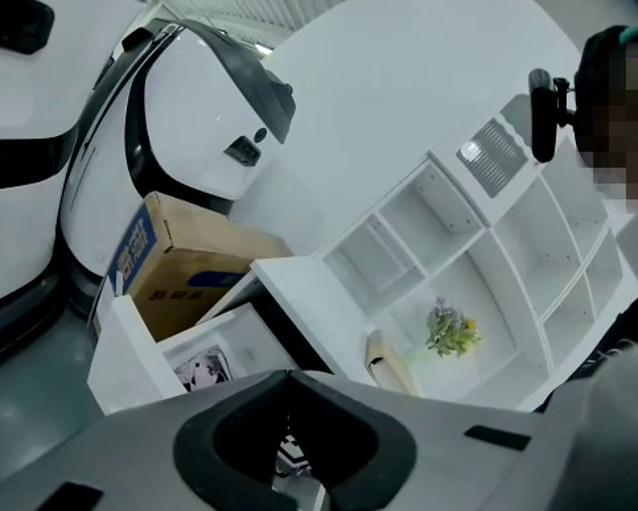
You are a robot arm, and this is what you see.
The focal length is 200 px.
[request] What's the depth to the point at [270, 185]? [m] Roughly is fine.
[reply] 0.98m
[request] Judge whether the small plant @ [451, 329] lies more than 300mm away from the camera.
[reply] yes
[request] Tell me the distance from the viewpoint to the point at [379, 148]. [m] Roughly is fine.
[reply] 0.88m
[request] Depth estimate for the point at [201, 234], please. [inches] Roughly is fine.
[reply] 15in
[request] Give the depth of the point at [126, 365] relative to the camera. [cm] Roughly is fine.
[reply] 10cm
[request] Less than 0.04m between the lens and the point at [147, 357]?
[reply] no
